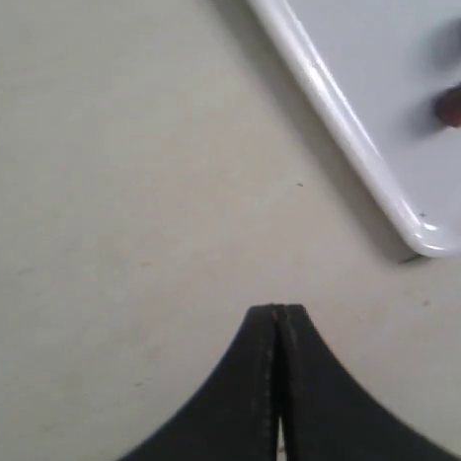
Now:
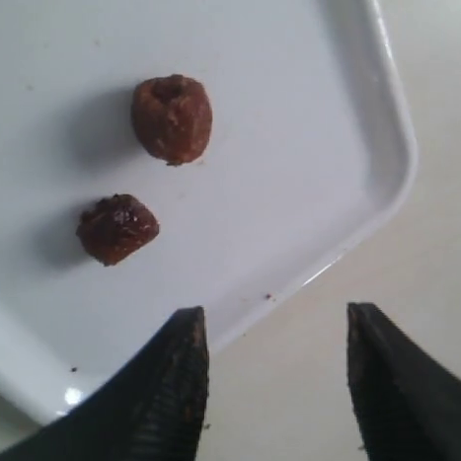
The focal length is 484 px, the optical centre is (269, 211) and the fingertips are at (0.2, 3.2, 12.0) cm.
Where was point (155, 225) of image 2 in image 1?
out of view
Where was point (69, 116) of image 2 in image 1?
[432, 36]
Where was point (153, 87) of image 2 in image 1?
out of view
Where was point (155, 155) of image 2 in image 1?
out of view
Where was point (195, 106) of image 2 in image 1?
out of view
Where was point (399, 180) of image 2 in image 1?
out of view
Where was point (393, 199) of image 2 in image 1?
out of view
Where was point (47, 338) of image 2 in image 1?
[411, 187]
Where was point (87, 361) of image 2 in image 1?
[433, 207]
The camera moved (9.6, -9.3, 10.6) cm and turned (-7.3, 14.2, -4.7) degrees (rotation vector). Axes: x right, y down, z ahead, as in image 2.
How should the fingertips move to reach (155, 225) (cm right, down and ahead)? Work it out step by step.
Match in image 1: out of view, so can't triangulate
Depth by eye ≈ 17.1 cm
Right of the camera = (x − centre x) × depth ÷ focal length = (155 − 269) × 17.1 ÷ 484 = -4.0 cm
Down from the camera = (y − centre y) × depth ÷ focal length = (225 − 211) × 17.1 ÷ 484 = 0.5 cm
From the fingertips = (right, down, depth) − fingertips = (-4.0, 0.5, 17.1) − (0.2, 3.2, 12.0) = (-4.2, -2.7, 5.1) cm
Between the fingers? no
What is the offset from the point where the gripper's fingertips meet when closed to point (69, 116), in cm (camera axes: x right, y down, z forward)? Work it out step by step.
Match in image 1: (432, 36)
Lens distortion: small
Without the rotation = (432, 36) rotated by (7.3, -14.2, 4.7) degrees = (327, -16)
Parallax in x = 327 − 69 = 258 px
Pixels from centre = 327 − 269 = 58 px
Depth = (focal length × move right − pixels from centre × move ahead) ÷ parallax = (484 × 9.6 − 58 × 10.6) ÷ 258 = (4646.4 − 614.8) ÷ 258 = 4031.6 ÷ 258 = 15.6 cm
Right of the camera = (x − centre x) × depth ÷ focal length = (69 − 269) × 15.6 ÷ 484 = -6.4 cm
Down from the camera = (y − centre y) × depth ÷ focal length = (116 − 211) × 15.6 ÷ 484 = -3.1 cm
From the fingertips = (right, down, depth) − fingertips = (-6.4, -3.1, 15.6) − (0.2, 3.2, 12.0) = (-6.6, -6.3, 3.6) cm
Between the fingers? no
